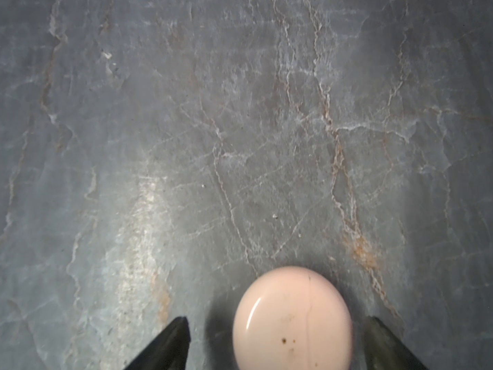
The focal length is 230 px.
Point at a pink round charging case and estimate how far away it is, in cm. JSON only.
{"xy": [292, 342], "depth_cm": 9.0}
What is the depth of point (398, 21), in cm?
13.8
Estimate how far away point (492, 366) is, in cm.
10.5
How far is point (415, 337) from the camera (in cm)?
10.7
